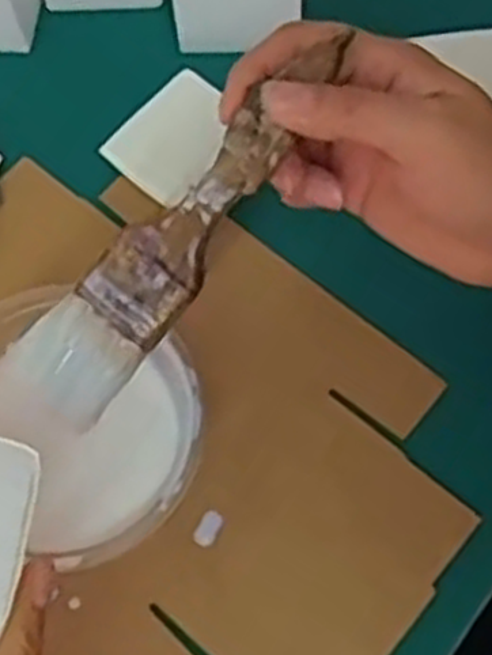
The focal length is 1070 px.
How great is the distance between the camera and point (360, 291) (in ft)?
1.678

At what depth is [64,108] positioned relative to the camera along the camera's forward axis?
1.946ft

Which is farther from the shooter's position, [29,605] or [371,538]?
[371,538]

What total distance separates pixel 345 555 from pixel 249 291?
131 mm

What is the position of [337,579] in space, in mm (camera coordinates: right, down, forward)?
(39, 107, 465)

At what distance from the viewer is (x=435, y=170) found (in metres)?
0.366

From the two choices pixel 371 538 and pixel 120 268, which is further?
pixel 371 538

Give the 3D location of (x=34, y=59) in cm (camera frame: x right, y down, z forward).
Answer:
(-11.8, -15.0, 58.2)

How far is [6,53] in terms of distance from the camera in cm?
58.0

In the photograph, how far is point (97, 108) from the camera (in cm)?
59.4

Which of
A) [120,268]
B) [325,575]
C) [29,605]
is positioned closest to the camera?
[29,605]

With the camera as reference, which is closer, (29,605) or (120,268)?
(29,605)

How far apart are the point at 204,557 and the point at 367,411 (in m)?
0.098

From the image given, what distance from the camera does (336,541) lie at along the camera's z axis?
18.55 inches

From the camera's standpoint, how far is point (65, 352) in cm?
39.7

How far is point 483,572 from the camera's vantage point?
46.5 cm

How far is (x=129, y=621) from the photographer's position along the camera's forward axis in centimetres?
46.1

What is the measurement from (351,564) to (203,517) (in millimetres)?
67

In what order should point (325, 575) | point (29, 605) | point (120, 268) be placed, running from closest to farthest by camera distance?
1. point (29, 605)
2. point (120, 268)
3. point (325, 575)

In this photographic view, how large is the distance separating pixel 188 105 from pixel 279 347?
0.458 ft

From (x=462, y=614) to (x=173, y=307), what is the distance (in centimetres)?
18.6

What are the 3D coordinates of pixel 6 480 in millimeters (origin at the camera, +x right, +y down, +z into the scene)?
(-76, 48, 341)

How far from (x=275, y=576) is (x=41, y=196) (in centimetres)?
21.8
